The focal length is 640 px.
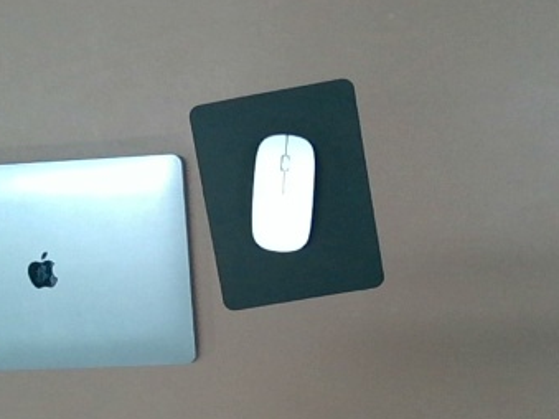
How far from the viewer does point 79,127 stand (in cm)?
64.4

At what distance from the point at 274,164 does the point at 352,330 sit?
0.186m

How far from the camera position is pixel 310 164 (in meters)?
0.623

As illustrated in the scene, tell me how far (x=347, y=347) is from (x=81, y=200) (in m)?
0.306

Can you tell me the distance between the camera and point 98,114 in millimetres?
642

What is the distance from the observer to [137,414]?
0.658m

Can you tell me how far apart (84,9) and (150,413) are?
414 mm

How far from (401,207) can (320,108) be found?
4.96 inches

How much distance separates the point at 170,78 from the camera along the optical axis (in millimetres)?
638

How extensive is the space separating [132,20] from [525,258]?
1.488 ft

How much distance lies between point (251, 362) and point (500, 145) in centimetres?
32.9

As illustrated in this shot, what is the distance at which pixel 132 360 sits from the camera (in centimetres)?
64.9

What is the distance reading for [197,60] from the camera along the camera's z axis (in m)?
0.637

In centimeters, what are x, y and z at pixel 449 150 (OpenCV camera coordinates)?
(16.7, -5.7, 63.3)

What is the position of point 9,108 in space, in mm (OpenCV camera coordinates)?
(-272, -101, 645)

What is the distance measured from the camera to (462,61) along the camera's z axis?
0.629m

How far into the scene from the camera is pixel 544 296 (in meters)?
0.638

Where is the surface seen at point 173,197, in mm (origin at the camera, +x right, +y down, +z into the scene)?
(-105, -12, 636)
